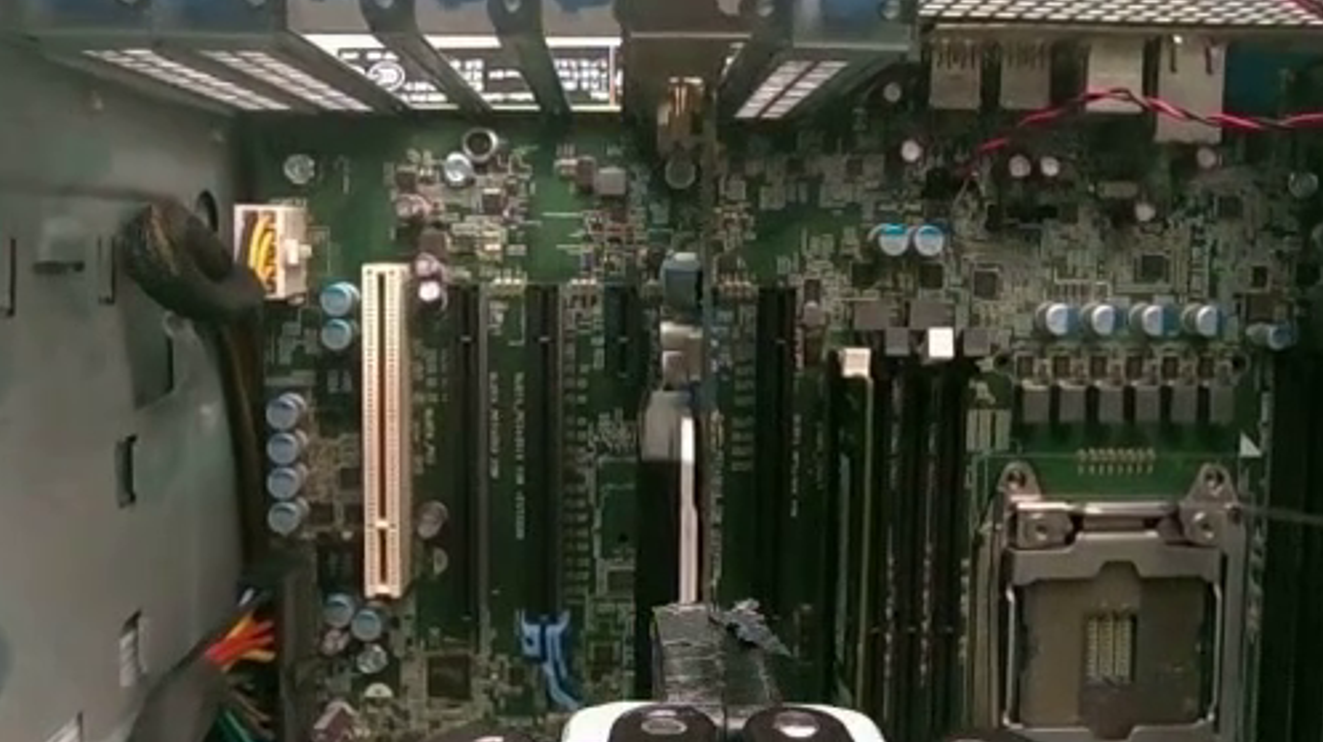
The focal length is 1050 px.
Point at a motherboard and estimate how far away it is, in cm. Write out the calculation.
Position in the image: (903, 371)
Edge pixels: (267, 392), (1275, 439)
Size in the image = √((1275 − 267)² + (439 − 392)²) = 1009 px
True size ≈ 27.6 cm
Depth = focal length × true size / size in the image = 1050 × 27.6 / 1009 = 28.7 cm
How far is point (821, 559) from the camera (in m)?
0.28
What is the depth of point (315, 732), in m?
0.28
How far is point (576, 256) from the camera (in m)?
0.28
